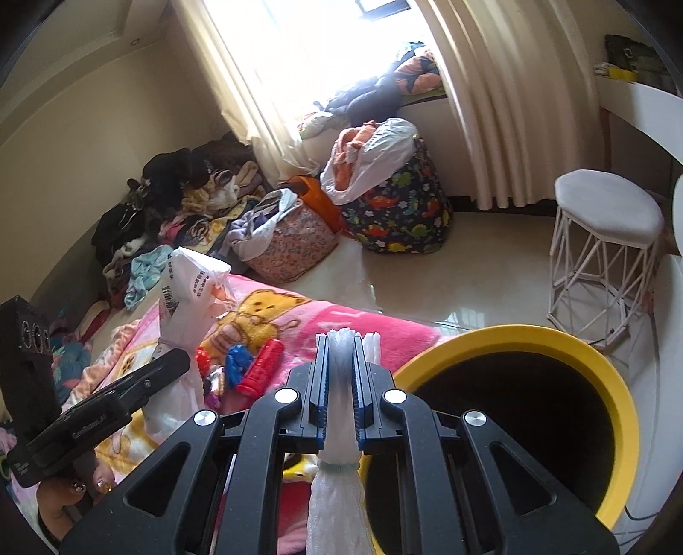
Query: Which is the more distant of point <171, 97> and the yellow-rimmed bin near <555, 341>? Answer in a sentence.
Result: Point <171, 97> is more distant.
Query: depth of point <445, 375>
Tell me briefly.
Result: Somewhere near 0.23 metres.
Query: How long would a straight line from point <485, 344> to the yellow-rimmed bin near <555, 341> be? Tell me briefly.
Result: 0.07 metres
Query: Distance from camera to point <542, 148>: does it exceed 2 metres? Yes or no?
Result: No.
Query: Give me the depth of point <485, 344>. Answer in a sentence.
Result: The depth is 0.22 metres.
